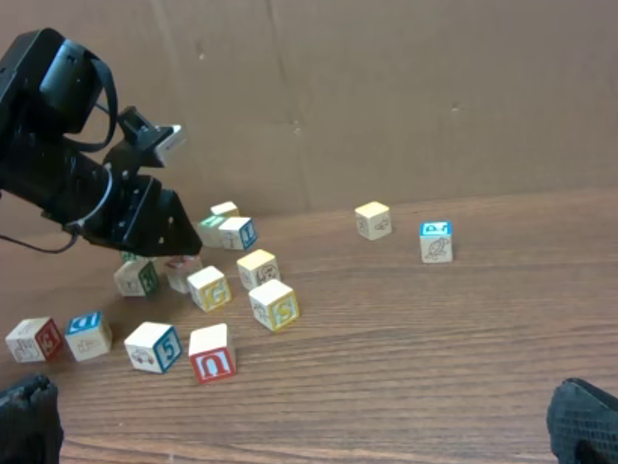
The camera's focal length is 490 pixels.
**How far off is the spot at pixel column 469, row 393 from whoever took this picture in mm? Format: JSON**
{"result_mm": 329}

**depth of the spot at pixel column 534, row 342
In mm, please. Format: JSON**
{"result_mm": 360}

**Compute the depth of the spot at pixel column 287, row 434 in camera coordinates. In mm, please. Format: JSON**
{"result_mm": 328}

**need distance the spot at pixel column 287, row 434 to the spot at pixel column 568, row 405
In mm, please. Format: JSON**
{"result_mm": 268}

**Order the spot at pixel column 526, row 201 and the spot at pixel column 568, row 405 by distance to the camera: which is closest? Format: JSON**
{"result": "spot at pixel column 568, row 405"}

